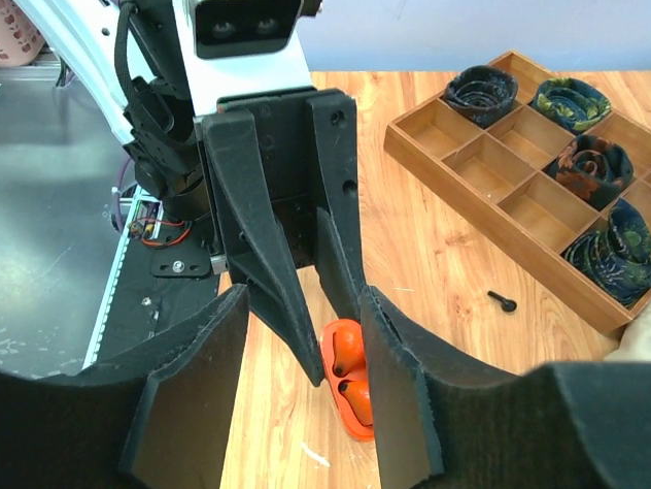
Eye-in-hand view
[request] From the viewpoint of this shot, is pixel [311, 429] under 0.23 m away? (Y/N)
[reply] N
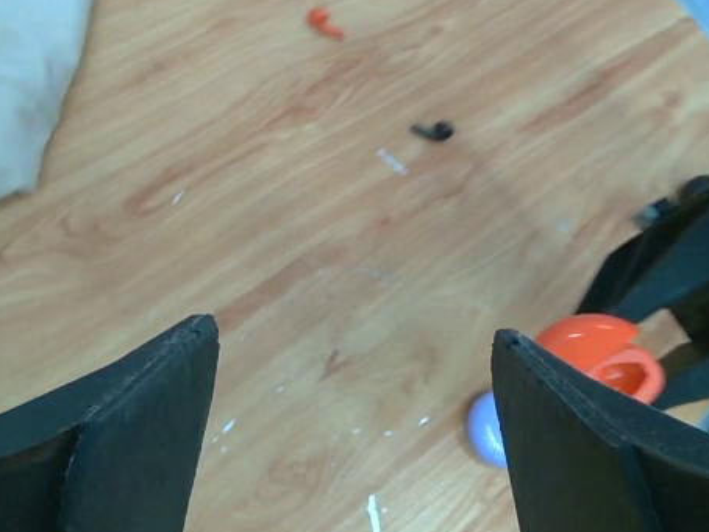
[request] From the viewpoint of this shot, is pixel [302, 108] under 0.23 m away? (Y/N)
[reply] N
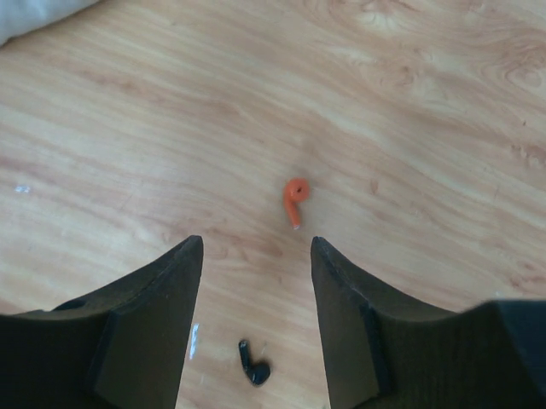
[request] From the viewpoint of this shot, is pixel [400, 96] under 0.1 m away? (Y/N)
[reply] N
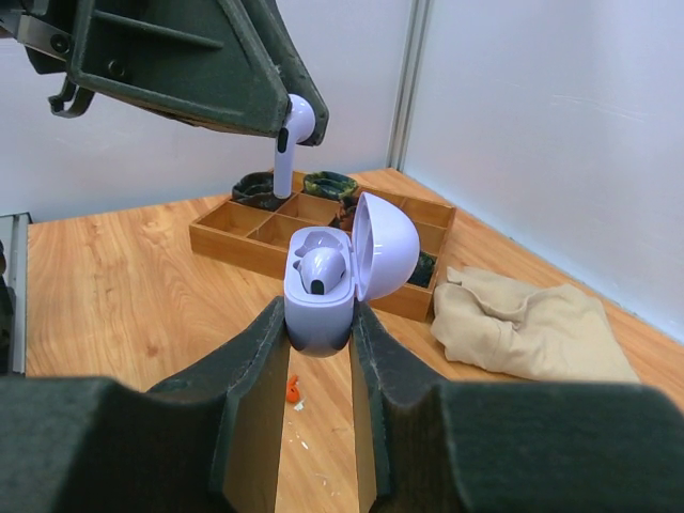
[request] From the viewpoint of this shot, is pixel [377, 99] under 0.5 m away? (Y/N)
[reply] N
